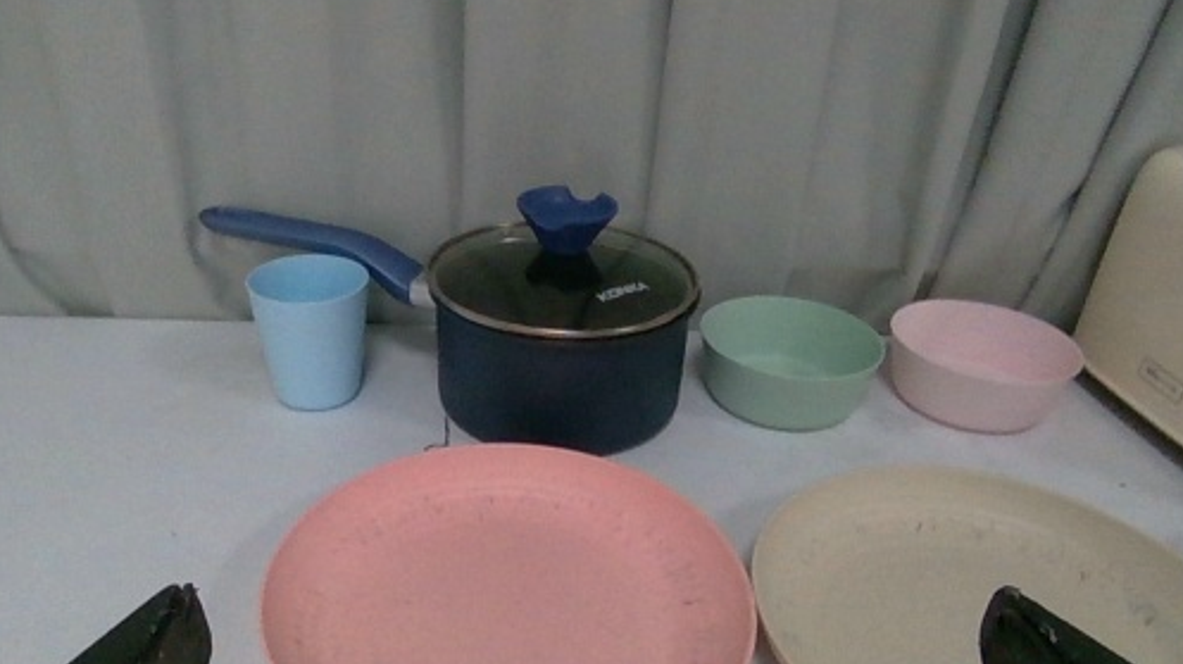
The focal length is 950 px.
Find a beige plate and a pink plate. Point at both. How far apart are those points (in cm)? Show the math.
Beige plate: pixel (965, 605), depth ≈ 46.3 cm
Pink plate: pixel (508, 617), depth ≈ 45.9 cm
Offset across the image ≈ 22.4 cm
Depth offset = 46.3 - 45.9 = 0.4 cm
Distance = sqrt(offset across the image^2 + depth offset^2) = sqrt(22.4^2 + 0.4^2) = 22.4 cm
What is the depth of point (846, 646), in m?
0.439
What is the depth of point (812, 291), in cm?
70.3
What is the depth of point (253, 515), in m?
0.534
